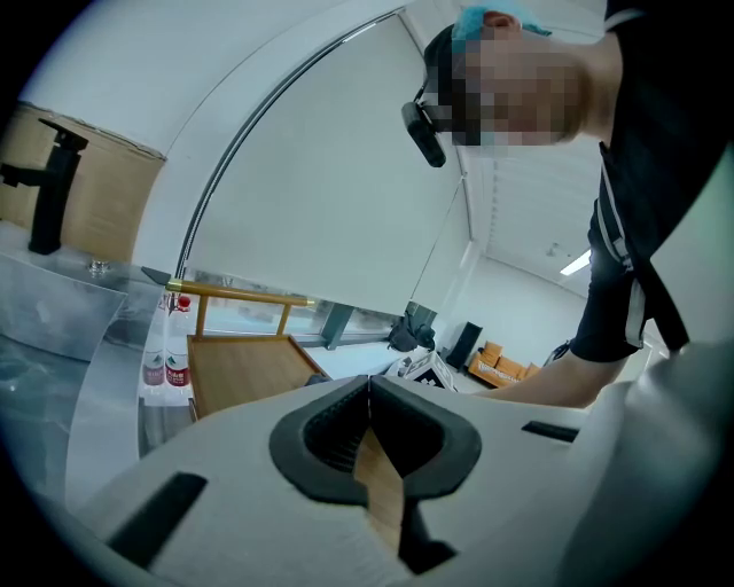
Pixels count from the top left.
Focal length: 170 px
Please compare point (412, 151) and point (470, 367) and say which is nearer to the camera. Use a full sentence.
Of point (412, 151) and point (470, 367), the shallower in depth is point (412, 151).
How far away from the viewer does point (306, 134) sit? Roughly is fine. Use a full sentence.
Measured from the camera, point (306, 134) is 51cm away.
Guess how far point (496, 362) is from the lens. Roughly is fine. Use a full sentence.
From the lens, point (496, 362) is about 301cm away.
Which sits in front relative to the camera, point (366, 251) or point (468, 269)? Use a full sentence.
Of point (366, 251) and point (468, 269), the shallower in depth is point (366, 251).
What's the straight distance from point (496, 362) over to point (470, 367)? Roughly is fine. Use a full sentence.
The vector from point (496, 362) to point (470, 367) has a length of 61cm.
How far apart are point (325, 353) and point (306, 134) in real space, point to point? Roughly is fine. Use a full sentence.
In the real scene, point (325, 353) and point (306, 134) are separated by 116cm, point to point.
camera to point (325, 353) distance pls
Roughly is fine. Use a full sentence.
Measured from the camera, point (325, 353) is 108cm away.
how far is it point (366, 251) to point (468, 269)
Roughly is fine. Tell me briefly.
Straight-line distance, point (366, 251) to point (468, 269): 310cm.
